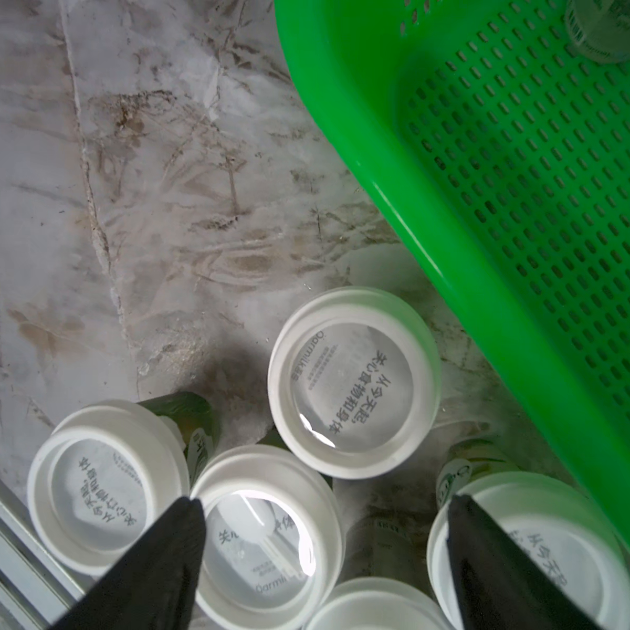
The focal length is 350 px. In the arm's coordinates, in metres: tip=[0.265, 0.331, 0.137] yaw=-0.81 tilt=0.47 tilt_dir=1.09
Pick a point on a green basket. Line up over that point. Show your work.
Green basket: pixel (611, 206)
Spot straight below the gripper: (346, 448)
Error right in the image ≈ 0.130 m
Error up in the image ≈ 0.102 m
Image right, in the arm's axes = (cos(yaw), sin(yaw)) = (cos(-0.81), sin(-0.81)) = (0.689, -0.724)
Image up, in the arm's axes = (-sin(yaw), cos(yaw)) = (0.724, 0.689)
Move = error right × image right + error up × image up = 0.130 × (0.689, -0.724) + 0.102 × (0.724, 0.689) = (0.163, -0.024) m
Target = tip + move = (0.265, 0.331) + (0.163, -0.024) = (0.428, 0.307) m
Length of the move = √(0.163² + (-0.024)²) = 0.165 m
Lined up before moving (within 0.02 m)? 0.165 ≥ 0.02, so no
